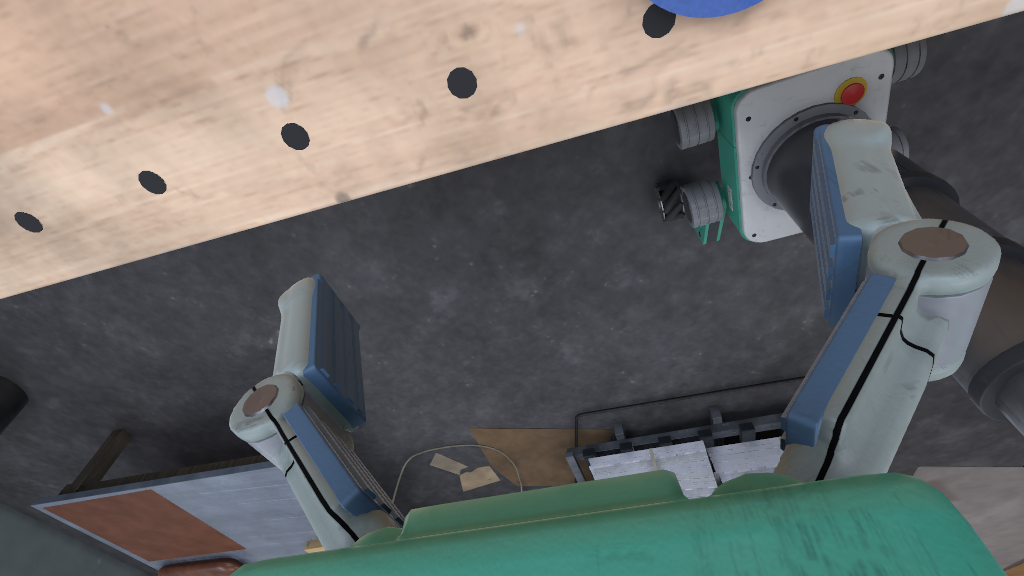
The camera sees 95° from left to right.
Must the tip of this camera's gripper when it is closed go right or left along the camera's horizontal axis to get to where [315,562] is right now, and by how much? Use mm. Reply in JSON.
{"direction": "left", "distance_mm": 31}

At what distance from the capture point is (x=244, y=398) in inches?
3.89

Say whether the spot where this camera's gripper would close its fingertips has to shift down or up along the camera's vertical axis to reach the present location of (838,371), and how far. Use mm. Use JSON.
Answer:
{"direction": "down", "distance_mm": 23}

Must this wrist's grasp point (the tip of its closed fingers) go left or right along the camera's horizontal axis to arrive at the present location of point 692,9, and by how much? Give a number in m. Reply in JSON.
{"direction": "right", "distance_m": 0.083}

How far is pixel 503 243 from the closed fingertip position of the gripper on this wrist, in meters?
1.31

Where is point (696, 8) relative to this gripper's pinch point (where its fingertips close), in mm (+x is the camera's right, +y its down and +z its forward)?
(85, -132, 116)

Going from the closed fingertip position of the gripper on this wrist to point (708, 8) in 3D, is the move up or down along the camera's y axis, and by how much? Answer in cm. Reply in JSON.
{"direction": "up", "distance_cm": 13.2}

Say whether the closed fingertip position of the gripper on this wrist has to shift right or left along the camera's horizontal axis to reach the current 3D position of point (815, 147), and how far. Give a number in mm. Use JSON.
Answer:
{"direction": "right", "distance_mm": 56}

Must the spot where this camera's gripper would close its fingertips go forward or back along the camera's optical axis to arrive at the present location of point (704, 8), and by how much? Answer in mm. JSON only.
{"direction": "forward", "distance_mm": 116}

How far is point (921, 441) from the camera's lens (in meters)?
2.04

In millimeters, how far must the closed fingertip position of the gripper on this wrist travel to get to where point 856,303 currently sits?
72

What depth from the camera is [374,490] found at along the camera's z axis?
0.263 feet

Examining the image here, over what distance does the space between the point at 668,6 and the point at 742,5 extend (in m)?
0.04

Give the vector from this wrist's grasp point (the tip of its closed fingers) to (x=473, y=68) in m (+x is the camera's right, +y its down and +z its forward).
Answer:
(-0.034, -0.122, 0.160)

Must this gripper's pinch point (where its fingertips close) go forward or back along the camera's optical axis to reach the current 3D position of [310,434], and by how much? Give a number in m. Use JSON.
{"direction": "back", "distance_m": 0.041}

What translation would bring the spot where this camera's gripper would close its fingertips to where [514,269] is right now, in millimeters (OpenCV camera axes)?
(-2, -47, 1363)

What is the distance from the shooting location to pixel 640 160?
4.094 ft

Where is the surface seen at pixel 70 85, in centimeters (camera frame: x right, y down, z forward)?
(-28.0, -12.8, 29.8)
